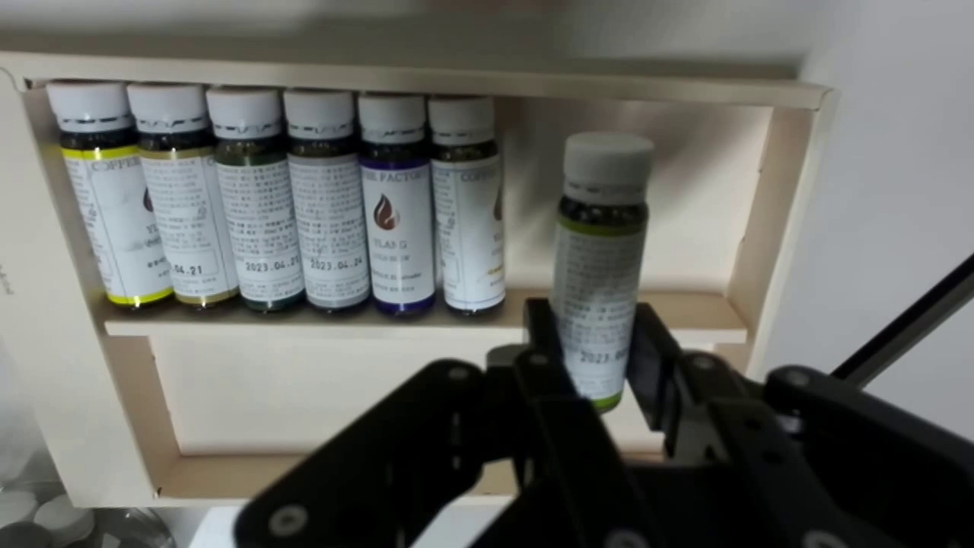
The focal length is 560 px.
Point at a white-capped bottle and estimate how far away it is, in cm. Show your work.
Location: (323, 153)
Endpoints: (318, 91), (336, 311)
Size in the image = √((336 - 318)² + (311 - 91)²) = 221 px
True size ≈ 7.8 cm
Distance = focal length · true size / size in the image = 560 · 7.8 / 221 = 19.8 cm
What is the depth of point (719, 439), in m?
0.10
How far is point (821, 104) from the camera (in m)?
0.17
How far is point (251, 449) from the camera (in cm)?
26.3
